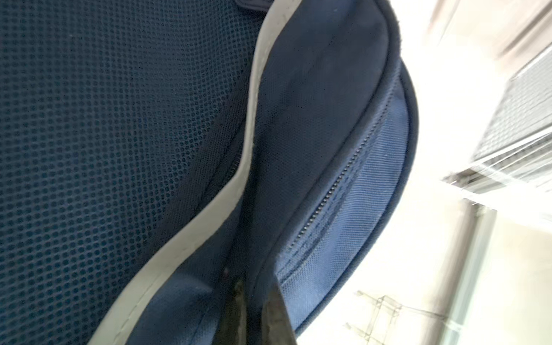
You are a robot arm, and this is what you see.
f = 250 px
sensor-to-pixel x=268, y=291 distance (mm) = 80
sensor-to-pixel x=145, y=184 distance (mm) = 87
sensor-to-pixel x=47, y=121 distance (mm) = 68
